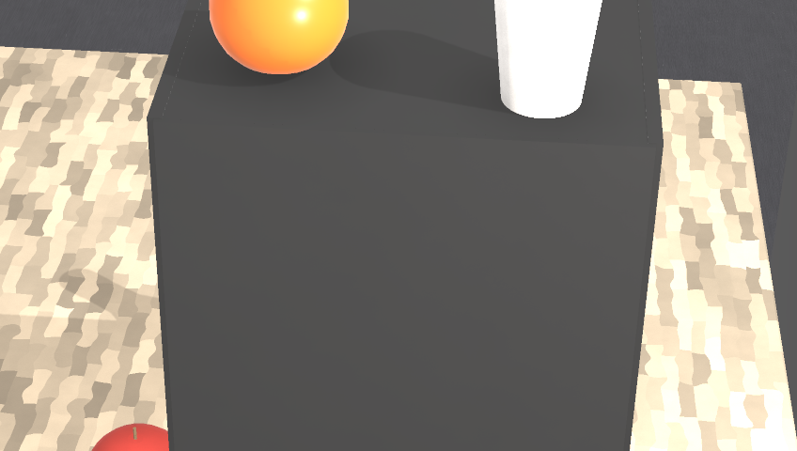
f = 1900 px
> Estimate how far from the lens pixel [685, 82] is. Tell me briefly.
Around 205.8 cm.
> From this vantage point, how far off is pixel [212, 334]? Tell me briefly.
Depth: 113.2 cm.
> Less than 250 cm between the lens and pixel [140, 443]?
yes
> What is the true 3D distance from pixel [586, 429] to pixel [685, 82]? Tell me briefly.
~96.7 cm
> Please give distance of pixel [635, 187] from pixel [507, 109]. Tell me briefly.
Roughly 8.5 cm in a straight line.
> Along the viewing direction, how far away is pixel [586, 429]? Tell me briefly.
115.3 cm from the camera.
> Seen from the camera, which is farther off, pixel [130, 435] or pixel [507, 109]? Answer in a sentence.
Pixel [130, 435] is deeper.
